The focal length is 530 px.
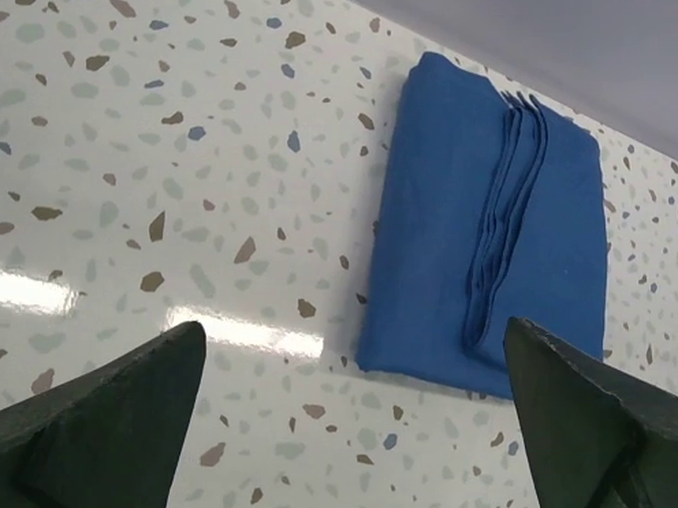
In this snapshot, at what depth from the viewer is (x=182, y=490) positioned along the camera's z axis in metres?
0.42

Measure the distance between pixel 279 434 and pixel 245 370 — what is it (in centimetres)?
6.1

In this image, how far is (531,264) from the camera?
49.6cm

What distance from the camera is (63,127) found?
1.417ft

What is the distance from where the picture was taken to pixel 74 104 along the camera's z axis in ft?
1.44

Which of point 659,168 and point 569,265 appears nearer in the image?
point 569,265

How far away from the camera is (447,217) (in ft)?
1.57

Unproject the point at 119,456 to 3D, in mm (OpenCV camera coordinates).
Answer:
(-40, 37, 102)

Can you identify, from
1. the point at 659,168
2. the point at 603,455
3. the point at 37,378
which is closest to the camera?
the point at 603,455

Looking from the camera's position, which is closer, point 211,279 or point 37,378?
point 37,378

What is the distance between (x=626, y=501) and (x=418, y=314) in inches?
14.85

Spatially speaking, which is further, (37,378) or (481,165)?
(481,165)

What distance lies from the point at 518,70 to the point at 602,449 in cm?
64.2

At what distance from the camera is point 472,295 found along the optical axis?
47.8 cm

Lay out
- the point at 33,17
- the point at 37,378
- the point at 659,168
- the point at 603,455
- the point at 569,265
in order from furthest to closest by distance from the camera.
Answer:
the point at 659,168, the point at 569,265, the point at 33,17, the point at 37,378, the point at 603,455

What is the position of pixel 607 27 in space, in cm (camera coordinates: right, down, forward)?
(29.6, -24.9, 55.3)

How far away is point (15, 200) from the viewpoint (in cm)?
41.0

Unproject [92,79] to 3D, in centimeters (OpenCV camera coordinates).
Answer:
(-20.1, -14.3, 44.7)

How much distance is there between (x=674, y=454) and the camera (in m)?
0.06

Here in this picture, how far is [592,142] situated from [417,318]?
317 mm

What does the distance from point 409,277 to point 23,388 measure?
0.30 meters

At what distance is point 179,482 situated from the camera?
417 millimetres

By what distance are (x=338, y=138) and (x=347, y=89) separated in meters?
0.06
